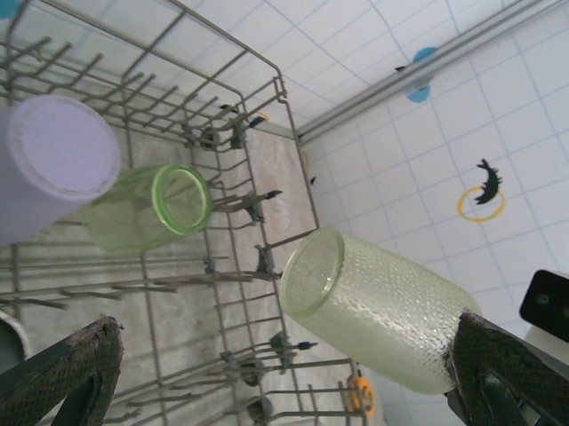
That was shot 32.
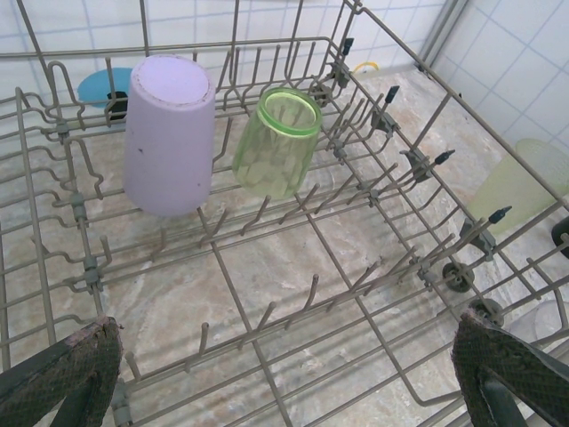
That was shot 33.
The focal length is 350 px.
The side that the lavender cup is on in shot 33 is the left.
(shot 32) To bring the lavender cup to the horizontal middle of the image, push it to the right.
